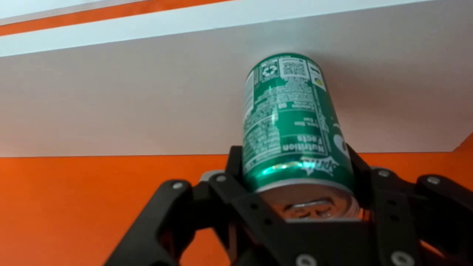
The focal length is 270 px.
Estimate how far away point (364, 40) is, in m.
0.17
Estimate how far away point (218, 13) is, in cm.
18.1
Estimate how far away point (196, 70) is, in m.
0.21
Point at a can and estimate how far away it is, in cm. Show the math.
Pixel: (295, 118)
Opposite edges: (242, 148), (342, 132)
Apparent span = √((342 - 242)² + (148 - 132)²) = 101 px
Actual span ≈ 5.2 cm
Distance from the camera = focal length · actual span / apparent span = 270 · 5.2 / 101 = 13.9 cm
